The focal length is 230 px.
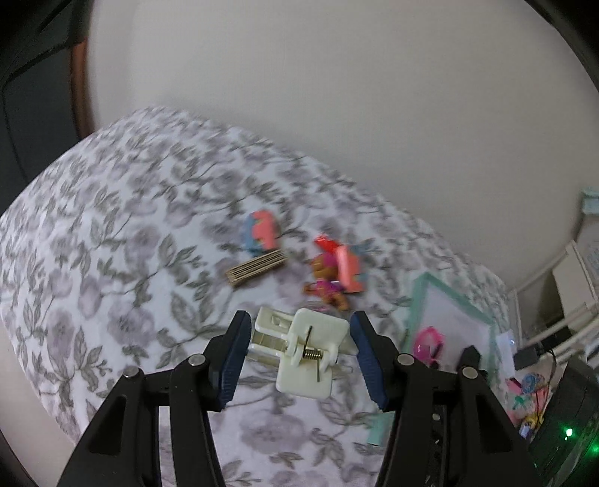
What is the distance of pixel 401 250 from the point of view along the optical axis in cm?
41.2

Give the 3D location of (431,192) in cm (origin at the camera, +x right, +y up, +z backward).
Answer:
(30.9, 15.1, -45.8)

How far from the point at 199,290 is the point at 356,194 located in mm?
361

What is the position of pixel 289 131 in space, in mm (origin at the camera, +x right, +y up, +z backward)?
(-22, 304, -499)

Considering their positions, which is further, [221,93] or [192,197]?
[221,93]

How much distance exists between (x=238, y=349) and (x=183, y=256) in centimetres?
24.7

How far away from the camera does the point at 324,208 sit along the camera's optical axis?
418mm

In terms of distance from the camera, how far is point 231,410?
206mm

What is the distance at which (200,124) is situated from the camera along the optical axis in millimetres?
491

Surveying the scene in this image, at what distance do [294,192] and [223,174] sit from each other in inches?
5.56

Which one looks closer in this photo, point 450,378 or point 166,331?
point 450,378

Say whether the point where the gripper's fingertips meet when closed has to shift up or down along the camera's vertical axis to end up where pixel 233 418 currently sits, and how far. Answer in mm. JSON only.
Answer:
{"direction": "down", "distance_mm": 142}

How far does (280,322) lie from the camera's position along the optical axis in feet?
0.405

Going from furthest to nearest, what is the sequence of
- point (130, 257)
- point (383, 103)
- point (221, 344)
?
point (383, 103) > point (130, 257) > point (221, 344)

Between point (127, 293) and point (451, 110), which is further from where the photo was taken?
point (451, 110)

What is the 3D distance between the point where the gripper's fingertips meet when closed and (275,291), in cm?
17.6

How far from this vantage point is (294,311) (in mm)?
294

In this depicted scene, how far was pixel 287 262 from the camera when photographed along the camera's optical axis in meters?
0.333

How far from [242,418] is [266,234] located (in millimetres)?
243

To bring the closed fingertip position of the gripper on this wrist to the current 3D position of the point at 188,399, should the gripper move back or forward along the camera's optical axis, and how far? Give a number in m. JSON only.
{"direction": "back", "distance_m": 0.076}

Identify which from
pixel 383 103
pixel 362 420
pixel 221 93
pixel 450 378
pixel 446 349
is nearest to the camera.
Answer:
pixel 450 378

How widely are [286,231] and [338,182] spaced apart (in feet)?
0.635

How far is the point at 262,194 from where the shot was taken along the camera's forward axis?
39.7 centimetres

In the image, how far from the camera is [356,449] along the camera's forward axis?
0.206 m

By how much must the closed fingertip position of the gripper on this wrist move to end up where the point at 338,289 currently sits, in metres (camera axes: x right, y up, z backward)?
(0.053, -0.008, -0.173)

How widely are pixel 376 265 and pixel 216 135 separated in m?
0.465

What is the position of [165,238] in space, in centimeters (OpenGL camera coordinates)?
(-19.5, 2.7, -29.8)
